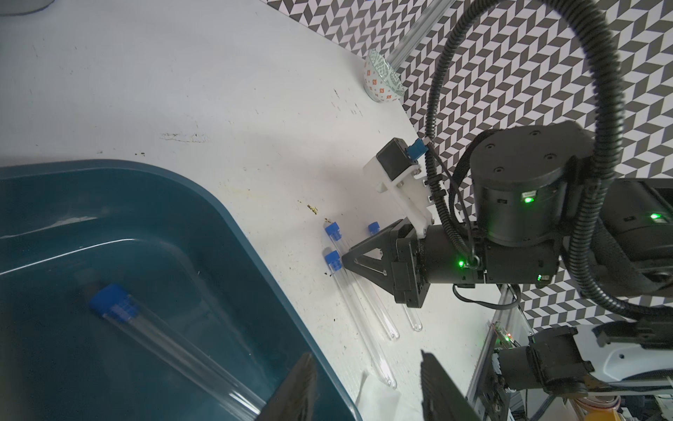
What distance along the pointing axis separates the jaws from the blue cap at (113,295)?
The approach depth from the fingertips to the blue cap at (113,295) is about 4.9 centimeters.
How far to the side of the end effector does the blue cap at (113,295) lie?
The side offset from the fingertips to the blue cap at (113,295) works out to 15.0 centimeters left.
